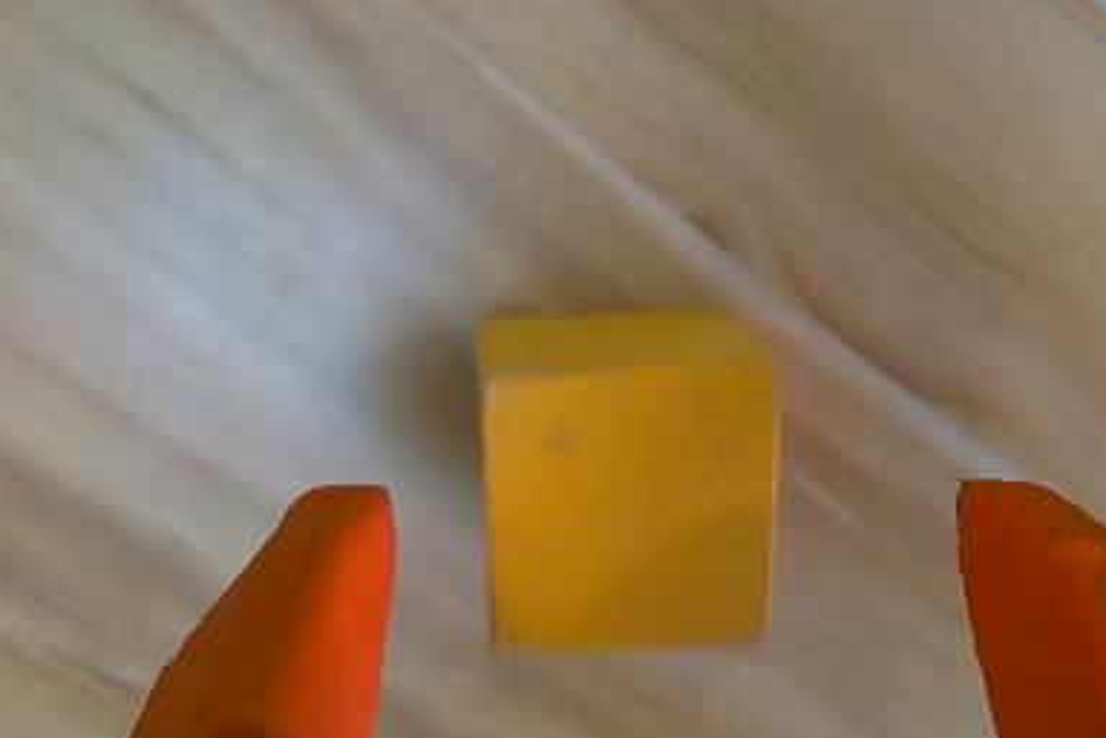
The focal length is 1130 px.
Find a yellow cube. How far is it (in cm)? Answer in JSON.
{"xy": [629, 422], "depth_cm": 14.4}
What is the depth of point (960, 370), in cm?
18.8
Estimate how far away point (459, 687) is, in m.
0.199
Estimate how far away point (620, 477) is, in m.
0.146
